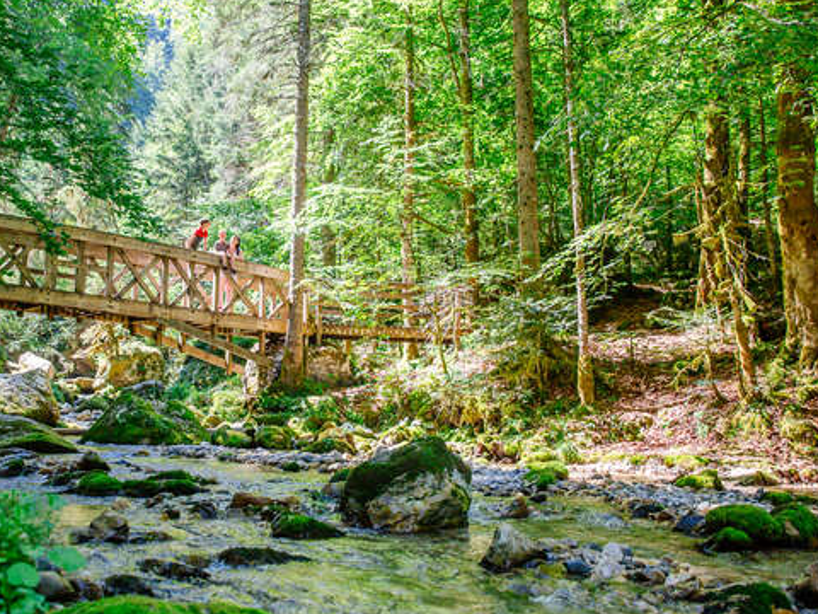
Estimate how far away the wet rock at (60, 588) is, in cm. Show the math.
Edge pixels: (37, 590), (78, 590)
True size ≈ 19.2 cm
Size in pixels = 78 - 37 = 41 px
Focal length ≈ 610 px
Depth = focal length * true size / size in pixels = 610 * 19.2 / 41 = 285.7 cm
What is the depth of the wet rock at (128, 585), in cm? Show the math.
Edge pixels: (102, 586), (152, 587)
True size ≈ 25.4 cm
Size in pixels = sqrt((152 - 102)^2 + (587 - 586)^2) = 50 px
Depth = focal length * true size / size in pixels = 610 * 25.4 / 50 = 309.9 cm
